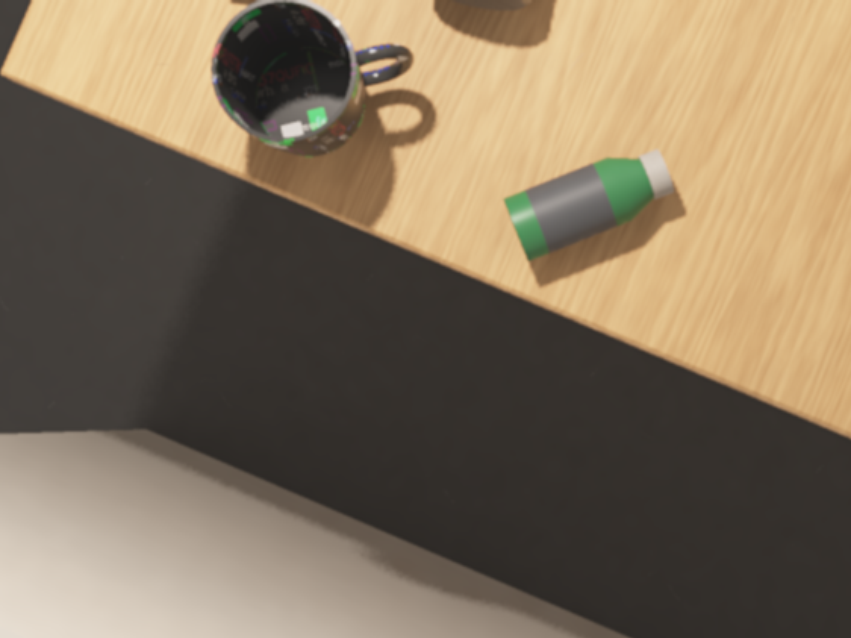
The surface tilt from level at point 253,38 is 86 deg.
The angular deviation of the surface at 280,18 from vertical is 3 deg.
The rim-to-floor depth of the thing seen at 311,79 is 9.9 cm.
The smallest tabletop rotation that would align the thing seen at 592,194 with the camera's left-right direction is 21 deg.
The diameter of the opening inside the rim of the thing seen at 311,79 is 8.3 cm.
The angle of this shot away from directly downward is 6 deg.
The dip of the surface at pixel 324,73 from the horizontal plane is 0 deg.
